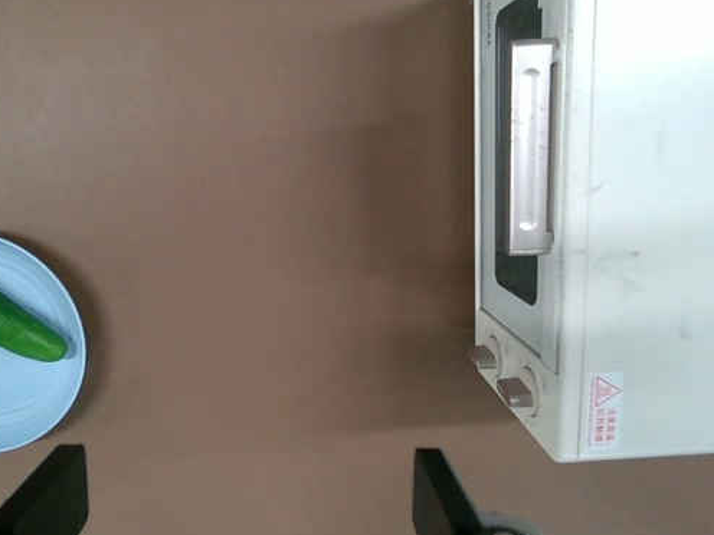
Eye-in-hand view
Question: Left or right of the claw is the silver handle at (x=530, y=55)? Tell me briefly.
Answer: Right.

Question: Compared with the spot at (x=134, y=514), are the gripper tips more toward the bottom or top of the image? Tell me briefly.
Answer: The gripper tips are nearer the top of the image than the spot at (x=134, y=514).

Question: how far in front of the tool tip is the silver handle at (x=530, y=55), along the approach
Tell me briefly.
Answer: Approximately 0.201 m.

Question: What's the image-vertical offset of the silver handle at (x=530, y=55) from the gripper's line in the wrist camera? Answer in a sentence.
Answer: Nudge it 0.152 m up.

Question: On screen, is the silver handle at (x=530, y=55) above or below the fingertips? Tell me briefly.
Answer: In the picture, the silver handle at (x=530, y=55) is above the fingertips.

